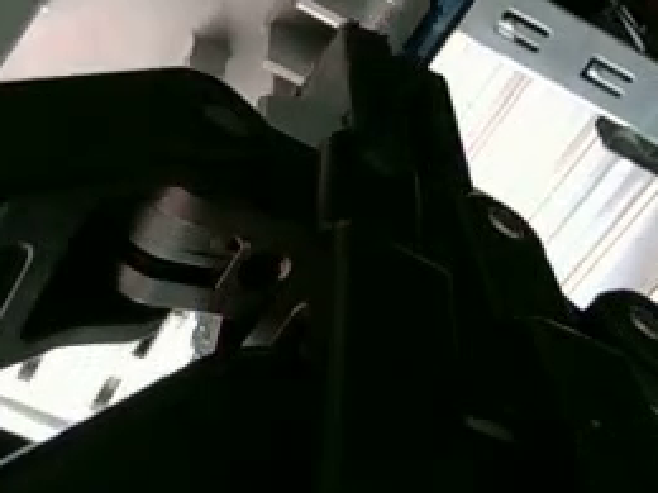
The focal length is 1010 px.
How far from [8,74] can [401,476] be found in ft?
1.16

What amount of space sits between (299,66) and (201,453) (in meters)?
0.28

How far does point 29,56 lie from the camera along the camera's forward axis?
38.7 centimetres

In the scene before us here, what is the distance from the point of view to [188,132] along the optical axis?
0.11 m

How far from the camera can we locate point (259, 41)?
384 millimetres

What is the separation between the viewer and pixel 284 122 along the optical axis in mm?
134

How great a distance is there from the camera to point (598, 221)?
0.44 metres

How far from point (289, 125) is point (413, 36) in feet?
0.13

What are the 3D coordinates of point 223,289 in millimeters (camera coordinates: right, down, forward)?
(-12, 5, 116)

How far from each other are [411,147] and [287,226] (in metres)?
0.03

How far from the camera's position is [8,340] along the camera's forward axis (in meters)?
0.10

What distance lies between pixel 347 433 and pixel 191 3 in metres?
0.32

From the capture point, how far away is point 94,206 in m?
0.10

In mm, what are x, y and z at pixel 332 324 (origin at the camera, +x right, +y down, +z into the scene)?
(0, 7, 90)

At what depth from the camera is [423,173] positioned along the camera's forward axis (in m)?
0.14

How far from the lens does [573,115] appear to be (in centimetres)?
41.0

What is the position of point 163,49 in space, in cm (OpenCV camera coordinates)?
(-6.5, -7.7, 38.6)
